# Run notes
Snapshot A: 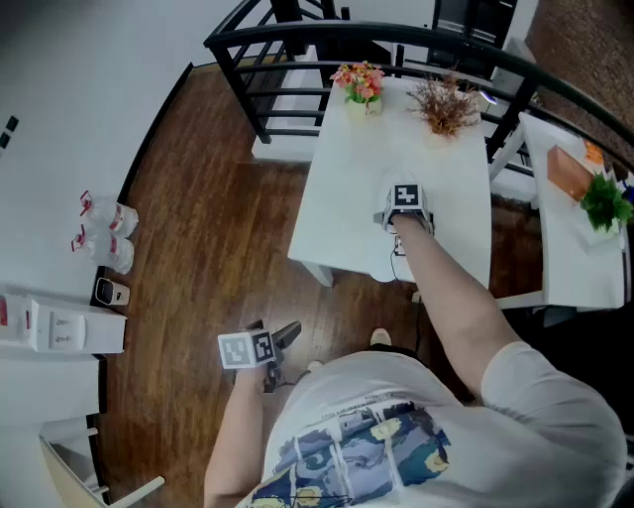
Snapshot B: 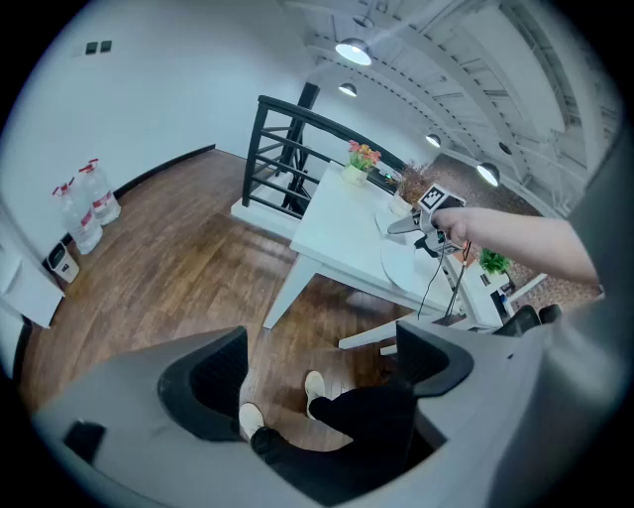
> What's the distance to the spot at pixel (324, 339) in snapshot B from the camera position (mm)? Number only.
947
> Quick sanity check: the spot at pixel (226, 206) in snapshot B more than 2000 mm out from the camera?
no
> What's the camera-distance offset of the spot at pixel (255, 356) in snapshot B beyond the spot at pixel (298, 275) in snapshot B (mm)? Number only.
307
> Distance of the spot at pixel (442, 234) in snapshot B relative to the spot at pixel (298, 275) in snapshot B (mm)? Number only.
374
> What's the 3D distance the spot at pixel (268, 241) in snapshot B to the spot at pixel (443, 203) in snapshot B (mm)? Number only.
1203
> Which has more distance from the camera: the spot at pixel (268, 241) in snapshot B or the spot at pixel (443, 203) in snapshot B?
spot at pixel (268, 241) in snapshot B
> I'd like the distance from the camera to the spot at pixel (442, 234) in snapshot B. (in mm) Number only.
289
